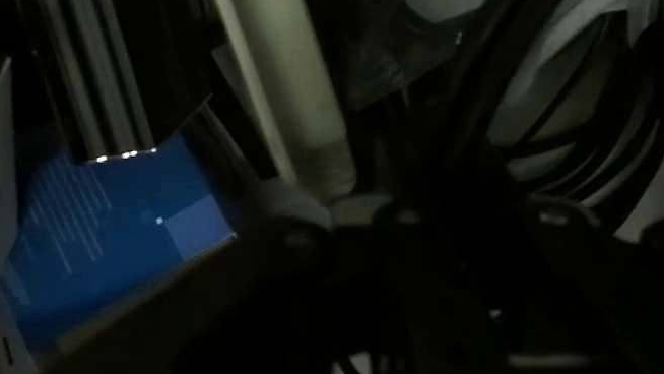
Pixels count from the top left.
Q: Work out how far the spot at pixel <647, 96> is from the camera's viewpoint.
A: 321 millimetres from the camera.
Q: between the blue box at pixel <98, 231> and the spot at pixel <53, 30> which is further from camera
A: Probably the blue box at pixel <98, 231>.
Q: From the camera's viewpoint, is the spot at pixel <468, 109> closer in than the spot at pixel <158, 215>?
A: Yep
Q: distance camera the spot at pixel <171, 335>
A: Somewhere near 95 millimetres.
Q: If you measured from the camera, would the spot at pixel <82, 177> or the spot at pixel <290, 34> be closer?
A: Pretty sure it's the spot at pixel <290, 34>.
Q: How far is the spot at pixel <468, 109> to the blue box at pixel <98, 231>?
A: 219 millimetres
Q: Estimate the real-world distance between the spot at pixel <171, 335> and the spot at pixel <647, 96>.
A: Roughly 279 millimetres in a straight line.
